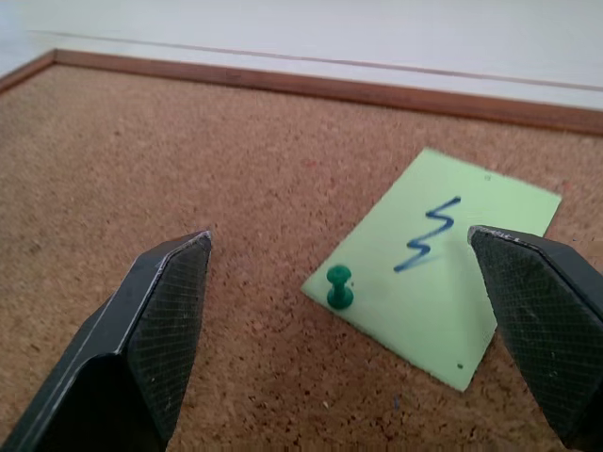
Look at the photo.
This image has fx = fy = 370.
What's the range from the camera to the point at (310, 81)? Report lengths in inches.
7.8 inches
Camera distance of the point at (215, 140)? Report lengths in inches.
6.9 inches
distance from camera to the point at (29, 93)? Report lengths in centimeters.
23.4 centimeters
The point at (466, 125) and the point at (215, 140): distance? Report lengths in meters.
0.115 meters
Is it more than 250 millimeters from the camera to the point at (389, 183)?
no
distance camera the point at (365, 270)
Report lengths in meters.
0.118 meters
